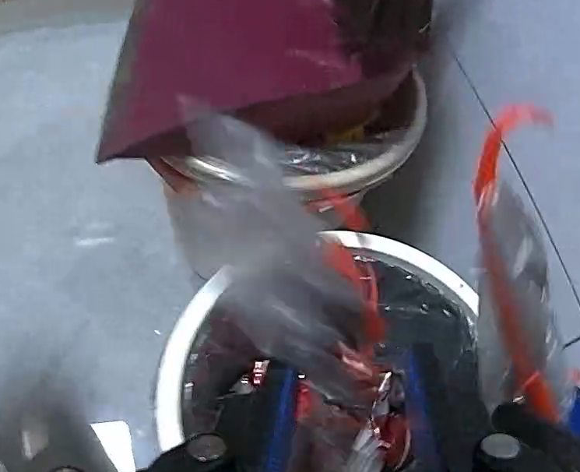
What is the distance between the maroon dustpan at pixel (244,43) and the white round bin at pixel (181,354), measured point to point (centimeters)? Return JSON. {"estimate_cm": 25.4}
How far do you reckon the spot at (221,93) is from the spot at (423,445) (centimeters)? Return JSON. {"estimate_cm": 30.5}
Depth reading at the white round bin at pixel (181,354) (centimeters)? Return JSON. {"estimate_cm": 29.1}
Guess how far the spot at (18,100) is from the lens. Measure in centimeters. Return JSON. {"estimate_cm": 70.9}
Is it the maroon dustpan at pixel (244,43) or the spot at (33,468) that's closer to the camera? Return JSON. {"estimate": "maroon dustpan at pixel (244,43)"}
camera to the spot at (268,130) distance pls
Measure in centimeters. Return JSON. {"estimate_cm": 34.3}
